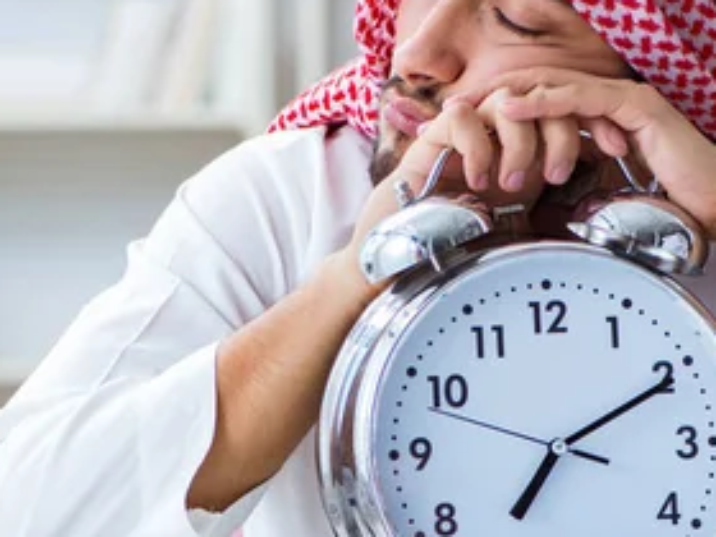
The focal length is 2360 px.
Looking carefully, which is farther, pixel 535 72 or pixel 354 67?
pixel 354 67

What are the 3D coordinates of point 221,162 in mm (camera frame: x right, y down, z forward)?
(-103, -80, 1780)

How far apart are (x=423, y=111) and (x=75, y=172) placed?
8.92ft

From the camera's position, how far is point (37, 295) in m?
4.27

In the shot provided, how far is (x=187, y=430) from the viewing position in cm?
151

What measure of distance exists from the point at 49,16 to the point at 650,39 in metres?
2.79

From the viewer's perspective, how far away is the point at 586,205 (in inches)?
56.7

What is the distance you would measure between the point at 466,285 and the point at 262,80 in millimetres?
2608

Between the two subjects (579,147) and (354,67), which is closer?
(579,147)

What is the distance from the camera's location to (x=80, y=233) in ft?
14.0

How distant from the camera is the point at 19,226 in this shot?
14.0 ft

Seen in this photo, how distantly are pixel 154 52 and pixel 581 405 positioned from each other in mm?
2732

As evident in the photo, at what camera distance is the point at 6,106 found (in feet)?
13.3

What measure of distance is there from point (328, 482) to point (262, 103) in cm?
259

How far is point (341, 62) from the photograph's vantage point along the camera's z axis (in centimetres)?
417

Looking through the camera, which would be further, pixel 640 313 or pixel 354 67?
pixel 354 67

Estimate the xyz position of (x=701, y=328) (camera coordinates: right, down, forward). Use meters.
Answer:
(0.21, 0.04, 1.41)

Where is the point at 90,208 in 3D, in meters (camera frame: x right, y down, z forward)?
(-0.48, -0.11, 4.27)

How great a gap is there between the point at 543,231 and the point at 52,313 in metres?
2.80

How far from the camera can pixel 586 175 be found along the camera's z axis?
5.15 ft

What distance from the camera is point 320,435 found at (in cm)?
142
